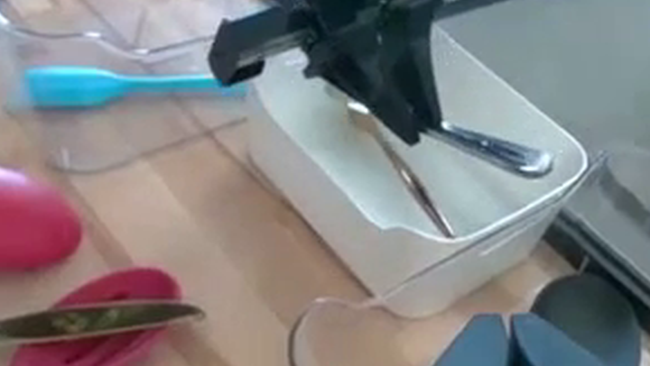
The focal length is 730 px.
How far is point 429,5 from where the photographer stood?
1.419 feet

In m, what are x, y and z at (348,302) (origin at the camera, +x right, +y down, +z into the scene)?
(0.015, 0.069, 0.426)

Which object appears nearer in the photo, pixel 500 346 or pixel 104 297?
pixel 500 346

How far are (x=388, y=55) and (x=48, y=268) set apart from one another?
0.733ft

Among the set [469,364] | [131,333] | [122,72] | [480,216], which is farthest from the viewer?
[122,72]

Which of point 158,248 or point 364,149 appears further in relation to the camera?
point 364,149

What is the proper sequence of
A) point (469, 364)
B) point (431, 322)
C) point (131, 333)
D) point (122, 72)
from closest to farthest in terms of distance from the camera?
point (469, 364), point (131, 333), point (431, 322), point (122, 72)

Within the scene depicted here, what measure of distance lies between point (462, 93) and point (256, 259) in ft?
0.58

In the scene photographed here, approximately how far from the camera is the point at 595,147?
77.49 inches

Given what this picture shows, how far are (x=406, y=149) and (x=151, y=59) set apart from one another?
0.20 meters

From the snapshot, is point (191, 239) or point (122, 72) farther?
point (122, 72)

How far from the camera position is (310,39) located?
0.43m

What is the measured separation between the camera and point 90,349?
1.242ft

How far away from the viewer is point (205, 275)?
43.1cm

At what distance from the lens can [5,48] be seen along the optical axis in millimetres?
551

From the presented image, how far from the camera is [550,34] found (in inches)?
92.88

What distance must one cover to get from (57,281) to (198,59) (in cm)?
21.6

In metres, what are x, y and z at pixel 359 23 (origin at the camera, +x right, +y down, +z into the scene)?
(0.021, -0.087, 0.410)

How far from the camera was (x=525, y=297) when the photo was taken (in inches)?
17.46

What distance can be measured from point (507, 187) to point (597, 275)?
0.08m

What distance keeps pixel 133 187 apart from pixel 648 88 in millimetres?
2118

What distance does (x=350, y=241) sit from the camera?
0.42 m

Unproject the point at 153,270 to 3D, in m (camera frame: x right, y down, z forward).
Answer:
(-0.088, 0.047, 0.405)
